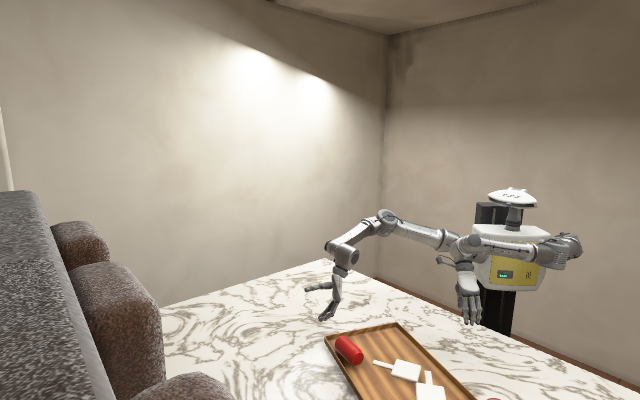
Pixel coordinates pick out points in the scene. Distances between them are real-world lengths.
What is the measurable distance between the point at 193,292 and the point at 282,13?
2101 mm

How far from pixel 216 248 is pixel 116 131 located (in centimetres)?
99.6

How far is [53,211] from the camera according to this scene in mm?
1872

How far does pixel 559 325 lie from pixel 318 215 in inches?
78.41

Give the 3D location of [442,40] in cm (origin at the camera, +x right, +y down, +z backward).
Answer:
(102.5, -133.4, -294.6)

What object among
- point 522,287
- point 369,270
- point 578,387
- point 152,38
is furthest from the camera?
point 369,270

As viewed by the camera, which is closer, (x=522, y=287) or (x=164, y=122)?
(x=522, y=287)

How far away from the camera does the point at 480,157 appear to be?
2826 mm

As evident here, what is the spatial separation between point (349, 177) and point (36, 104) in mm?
2308

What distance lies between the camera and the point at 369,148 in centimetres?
342.2

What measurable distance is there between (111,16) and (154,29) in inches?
8.60

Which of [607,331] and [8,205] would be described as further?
[607,331]

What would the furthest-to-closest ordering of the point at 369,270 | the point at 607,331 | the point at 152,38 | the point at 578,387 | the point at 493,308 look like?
the point at 369,270 > the point at 607,331 > the point at 152,38 > the point at 493,308 > the point at 578,387

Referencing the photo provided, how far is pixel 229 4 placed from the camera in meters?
2.304

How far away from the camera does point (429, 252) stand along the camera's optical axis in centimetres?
329.5

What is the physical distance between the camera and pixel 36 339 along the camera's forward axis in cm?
40.0

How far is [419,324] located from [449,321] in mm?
146

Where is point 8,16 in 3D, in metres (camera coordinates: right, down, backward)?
(-1.450, -0.854, -1.640)

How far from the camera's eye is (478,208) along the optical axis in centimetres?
182.6

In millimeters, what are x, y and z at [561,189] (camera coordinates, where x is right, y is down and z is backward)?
(1666, -72, -2430)

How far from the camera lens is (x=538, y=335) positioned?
2.659 metres

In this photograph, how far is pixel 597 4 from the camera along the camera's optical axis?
7.107ft

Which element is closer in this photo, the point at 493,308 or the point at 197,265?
the point at 493,308
